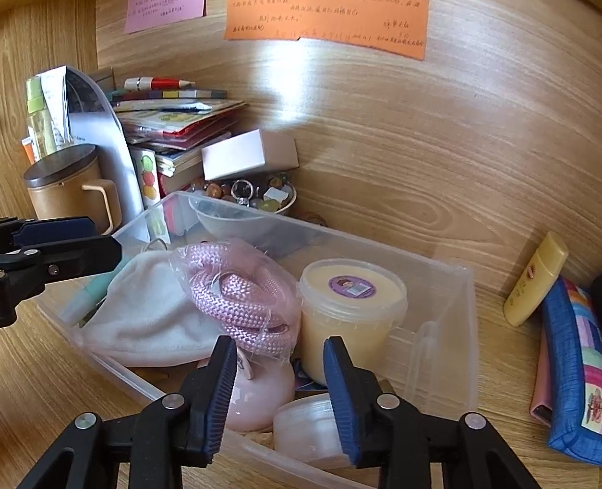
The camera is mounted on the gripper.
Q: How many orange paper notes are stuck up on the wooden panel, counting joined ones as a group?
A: There is one group of orange paper up there.
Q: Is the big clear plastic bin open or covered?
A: The big clear bin is open at the top.
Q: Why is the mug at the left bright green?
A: The mug at the left isn't green; it is tan with a dark brown top.
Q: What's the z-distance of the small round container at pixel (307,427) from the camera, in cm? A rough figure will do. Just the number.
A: 12
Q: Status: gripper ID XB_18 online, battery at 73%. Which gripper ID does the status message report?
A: The status message reports gripper ID XB_18.
